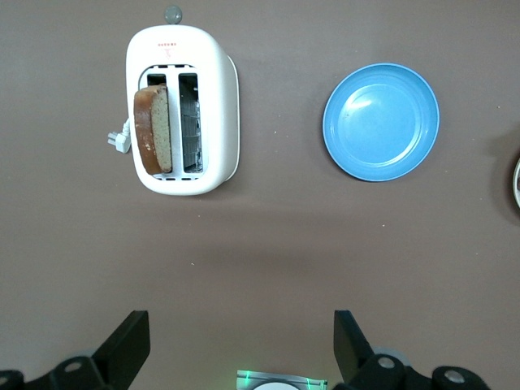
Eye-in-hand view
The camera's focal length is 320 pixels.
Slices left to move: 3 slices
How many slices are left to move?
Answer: 3 slices
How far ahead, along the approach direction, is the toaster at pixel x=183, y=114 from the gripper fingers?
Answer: About 28.1 cm.
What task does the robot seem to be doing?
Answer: Moving bread between toaster and plate
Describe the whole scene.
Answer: A white toaster with a slice of bread in one slot sits on a brownish-grey surface, with a round blue plate to its right. Two black gripper fingers reach in from the bottom corners. Part of something green and white shows at the bottom edge, and a bit of another object shows at the right edge.
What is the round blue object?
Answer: A plate
